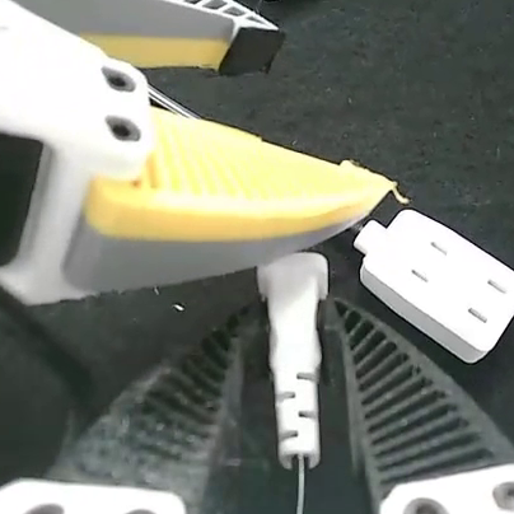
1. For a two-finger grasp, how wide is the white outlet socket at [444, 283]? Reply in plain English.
I'd say 3.3 cm.
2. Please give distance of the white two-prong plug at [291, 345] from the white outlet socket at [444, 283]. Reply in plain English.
Best guess: 7.9 cm.
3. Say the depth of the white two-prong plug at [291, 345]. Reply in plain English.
Estimated at 11.5 cm.
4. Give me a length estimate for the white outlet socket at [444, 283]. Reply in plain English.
Roughly 5.7 cm at its longest.
